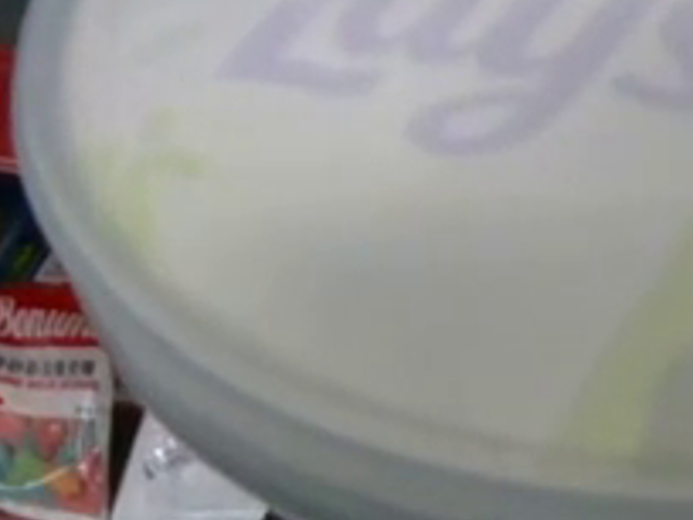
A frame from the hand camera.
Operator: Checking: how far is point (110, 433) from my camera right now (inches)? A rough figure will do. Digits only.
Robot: 30
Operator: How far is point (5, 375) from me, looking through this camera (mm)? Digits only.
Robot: 787
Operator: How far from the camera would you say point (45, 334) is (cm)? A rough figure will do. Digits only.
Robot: 79
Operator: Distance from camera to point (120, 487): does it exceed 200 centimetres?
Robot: No.
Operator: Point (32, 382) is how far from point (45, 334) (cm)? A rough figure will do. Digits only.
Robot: 3
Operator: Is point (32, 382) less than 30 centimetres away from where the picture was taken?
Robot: No.
